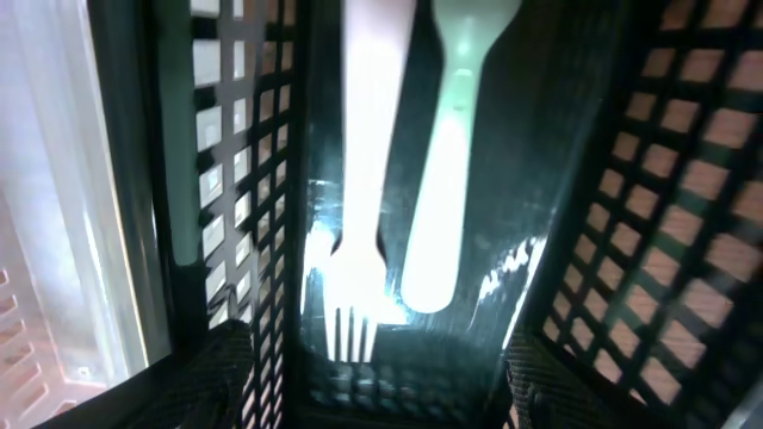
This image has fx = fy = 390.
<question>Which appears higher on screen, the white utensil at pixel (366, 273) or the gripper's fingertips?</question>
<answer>the white utensil at pixel (366, 273)</answer>
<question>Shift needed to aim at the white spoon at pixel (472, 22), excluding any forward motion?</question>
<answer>3cm to the right and 8cm up</answer>
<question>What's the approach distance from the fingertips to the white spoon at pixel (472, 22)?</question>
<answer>6cm</answer>
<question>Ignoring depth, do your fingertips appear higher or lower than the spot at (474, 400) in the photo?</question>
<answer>higher</answer>
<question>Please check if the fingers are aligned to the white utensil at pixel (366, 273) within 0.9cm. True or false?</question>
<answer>false</answer>
